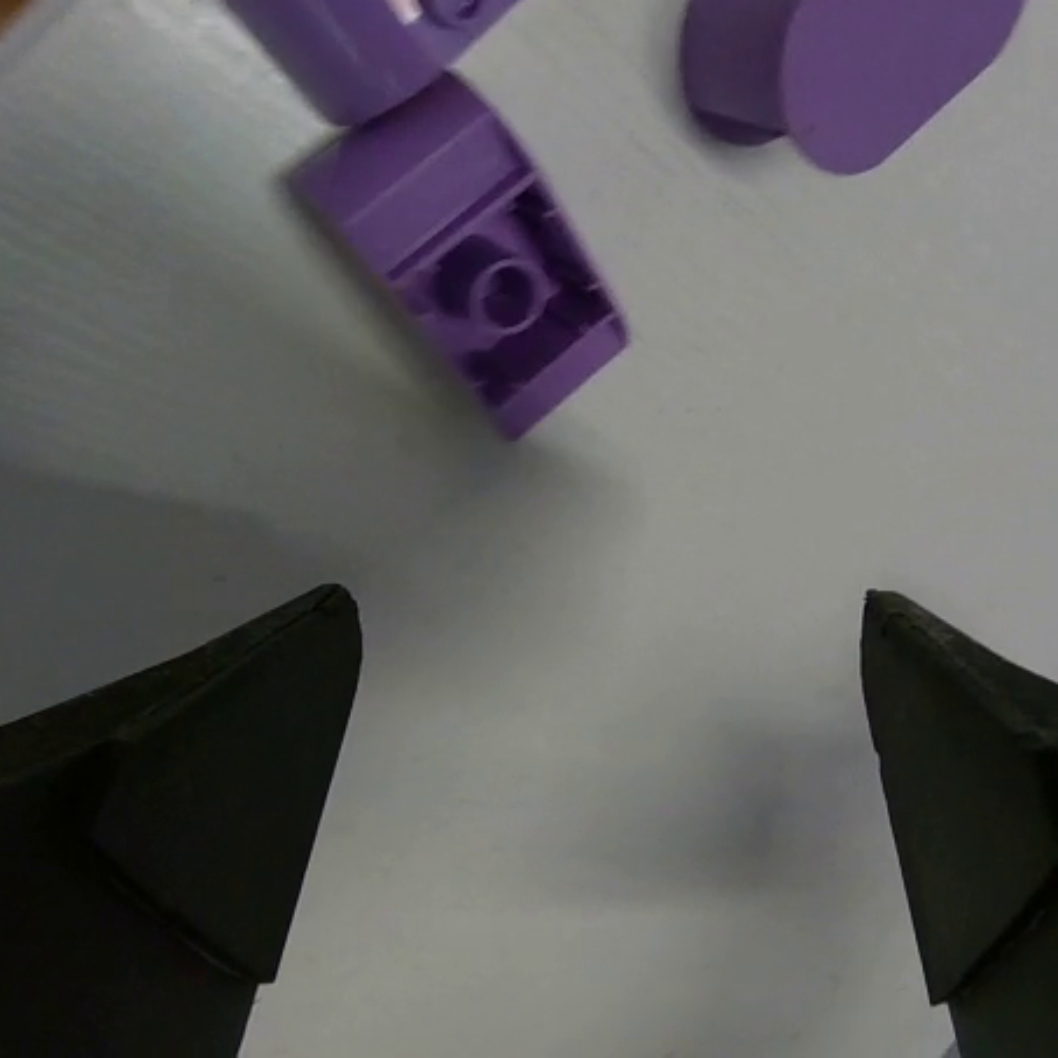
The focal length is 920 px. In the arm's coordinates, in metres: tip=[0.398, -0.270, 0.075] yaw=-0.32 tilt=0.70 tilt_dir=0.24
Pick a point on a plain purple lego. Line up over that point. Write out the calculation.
Plain purple lego: pixel (830, 43)
Spot straight below the gripper: (450, 468)
Gap right in the image ≈ 0.062 m
Gap up in the image ≈ 0.080 m
Image right, in the arm's axes = (cos(yaw), sin(yaw)) = (cos(-0.32), sin(-0.32)) = (0.949, -0.315)
Image up, in the arm's axes = (-sin(yaw), cos(yaw)) = (0.315, 0.949)
Move = gap right × image right + gap up × image up = 0.062 × (0.949, -0.315) + 0.080 × (0.315, 0.949) = (0.084, 0.056) m
New position = tip + move = (0.398, -0.270) + (0.084, 0.056) = (0.482, -0.214) m
Length of the move = √(0.084² + 0.056²) = 0.101 m
Lined up before moving (within 0.02 m)? 0.101 ≥ 0.02, so no
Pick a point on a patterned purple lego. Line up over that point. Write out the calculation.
Patterned purple lego: pixel (363, 19)
Spot straight below the gripper: (450, 468)
Gap right in the image ≈ -0.012 m
Gap up in the image ≈ 0.084 m
Image right, in the arm's axes = (cos(yaw), sin(yaw)) = (cos(-0.32), sin(-0.32)) = (0.949, -0.315)
Image up, in the arm's axes = (-sin(yaw), cos(yaw)) = (0.315, 0.949)
Move = gap right × image right + gap up × image up = -0.012 × (0.949, -0.315) + 0.084 × (0.315, 0.949) = (0.015, 0.083) m
New position = tip + move = (0.398, -0.270) + (0.015, 0.083) = (0.413, -0.187) m
Length of the move = √(0.015² + 0.083²) = 0.084 m
Lined up before moving (within 0.02 m)? 0.084 ≥ 0.02, so no
